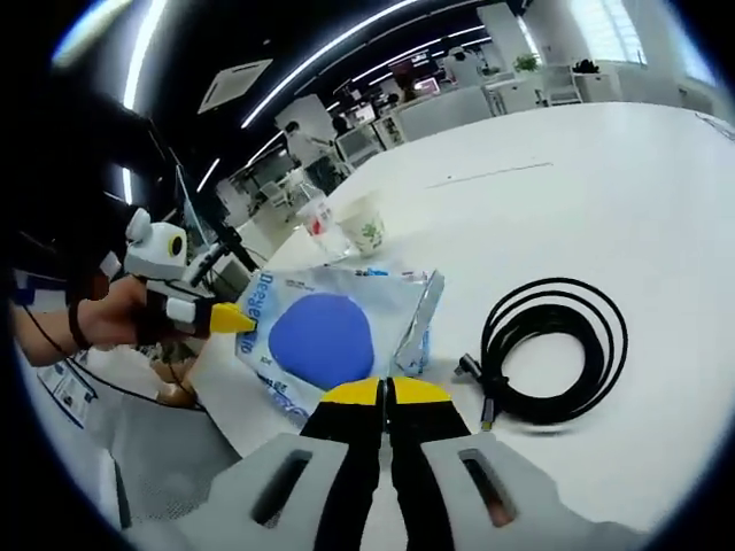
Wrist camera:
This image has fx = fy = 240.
For this image, is pixel x=316, y=117 less than 600 cm away from the camera? Yes or no? -> Yes
Give the depth of pixel x=573, y=218 relative to the camera. Use cm. -> 22.4
Is the gap between the camera and pixel x=261, y=134 smaller than 1000 cm? Yes or no? -> Yes
